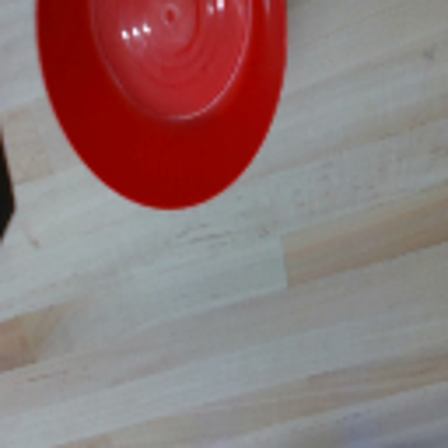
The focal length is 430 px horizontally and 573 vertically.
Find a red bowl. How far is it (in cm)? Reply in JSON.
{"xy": [169, 103], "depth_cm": 25.4}
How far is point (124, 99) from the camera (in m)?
0.248
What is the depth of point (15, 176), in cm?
27.5
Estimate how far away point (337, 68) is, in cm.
25.0
